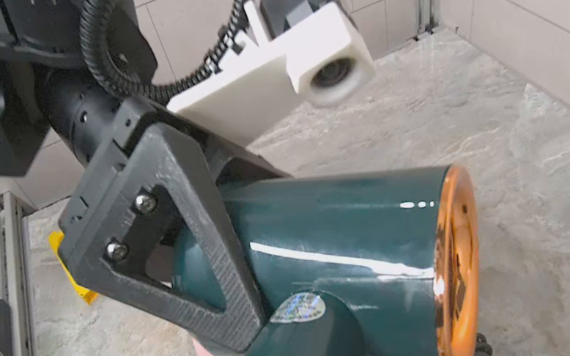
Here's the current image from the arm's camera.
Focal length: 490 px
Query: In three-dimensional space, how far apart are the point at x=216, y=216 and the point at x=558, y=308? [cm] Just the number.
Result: 41.9
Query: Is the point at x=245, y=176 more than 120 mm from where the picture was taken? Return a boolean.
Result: true
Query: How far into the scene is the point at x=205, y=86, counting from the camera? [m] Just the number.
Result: 0.201
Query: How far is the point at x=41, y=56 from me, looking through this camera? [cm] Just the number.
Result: 23.0
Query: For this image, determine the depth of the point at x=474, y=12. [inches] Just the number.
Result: 31.1
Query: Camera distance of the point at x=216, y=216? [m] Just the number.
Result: 0.168
